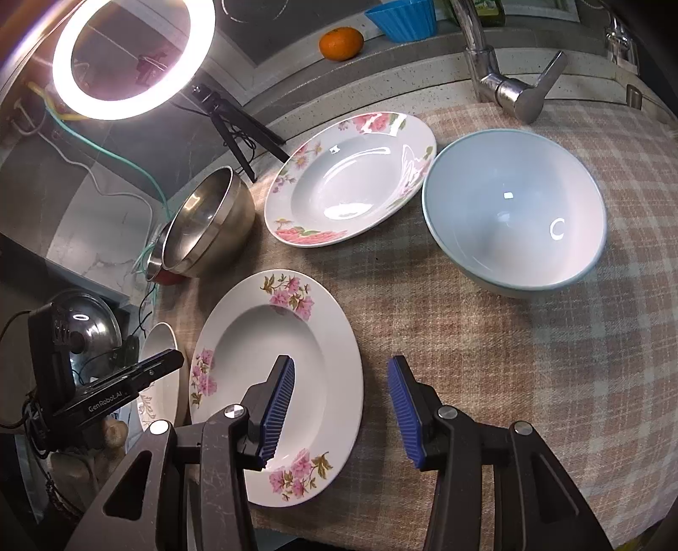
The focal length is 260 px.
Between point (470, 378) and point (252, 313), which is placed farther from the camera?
point (252, 313)

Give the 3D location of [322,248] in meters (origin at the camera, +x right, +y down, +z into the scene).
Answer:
(-0.017, -0.042, 0.237)

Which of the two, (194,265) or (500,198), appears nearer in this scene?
(500,198)

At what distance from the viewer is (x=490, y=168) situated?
0.446ft

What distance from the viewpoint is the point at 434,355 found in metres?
0.16

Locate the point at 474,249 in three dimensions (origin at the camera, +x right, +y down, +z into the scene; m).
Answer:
(0.085, -0.028, 0.149)

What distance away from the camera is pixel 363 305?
0.646ft

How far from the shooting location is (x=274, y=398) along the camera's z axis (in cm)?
8.8

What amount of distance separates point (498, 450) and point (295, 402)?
6.41 inches

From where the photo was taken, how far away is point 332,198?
0.26 metres

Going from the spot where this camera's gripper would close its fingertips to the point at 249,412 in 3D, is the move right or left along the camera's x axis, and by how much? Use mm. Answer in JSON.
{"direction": "left", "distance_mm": 32}

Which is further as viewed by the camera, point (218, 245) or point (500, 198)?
point (218, 245)

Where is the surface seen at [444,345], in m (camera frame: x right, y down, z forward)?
(0.068, 0.034, 0.161)

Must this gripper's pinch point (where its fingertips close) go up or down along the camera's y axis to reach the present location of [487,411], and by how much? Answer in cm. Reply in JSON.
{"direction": "down", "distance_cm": 3.6}

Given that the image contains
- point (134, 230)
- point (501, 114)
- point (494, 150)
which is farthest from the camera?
point (134, 230)

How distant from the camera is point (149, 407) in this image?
0.31 metres

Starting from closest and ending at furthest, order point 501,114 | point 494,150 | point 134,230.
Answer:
point 494,150 < point 501,114 < point 134,230

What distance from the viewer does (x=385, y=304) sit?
18.9cm

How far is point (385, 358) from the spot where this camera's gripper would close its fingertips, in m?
0.06

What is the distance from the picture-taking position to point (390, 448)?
153mm

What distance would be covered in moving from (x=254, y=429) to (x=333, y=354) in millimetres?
104

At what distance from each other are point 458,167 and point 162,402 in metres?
0.46

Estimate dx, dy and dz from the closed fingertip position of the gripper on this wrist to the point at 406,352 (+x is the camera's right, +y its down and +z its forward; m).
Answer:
(0.044, 0.003, 0.042)

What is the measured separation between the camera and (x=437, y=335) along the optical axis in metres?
0.17

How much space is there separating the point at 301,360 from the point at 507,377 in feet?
0.50

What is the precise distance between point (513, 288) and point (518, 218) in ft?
0.26

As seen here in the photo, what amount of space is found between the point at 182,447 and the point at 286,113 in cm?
50.3
